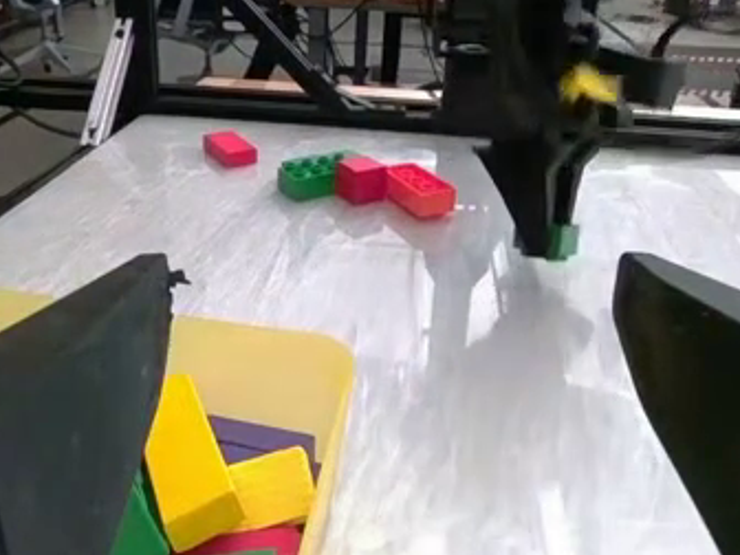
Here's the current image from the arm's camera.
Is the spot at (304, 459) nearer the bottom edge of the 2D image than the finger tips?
Yes
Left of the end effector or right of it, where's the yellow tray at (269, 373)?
Left
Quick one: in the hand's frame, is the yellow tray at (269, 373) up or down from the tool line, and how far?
5.0 in down
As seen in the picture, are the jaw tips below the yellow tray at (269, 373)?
No
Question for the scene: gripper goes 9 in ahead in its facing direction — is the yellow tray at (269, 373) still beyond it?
No
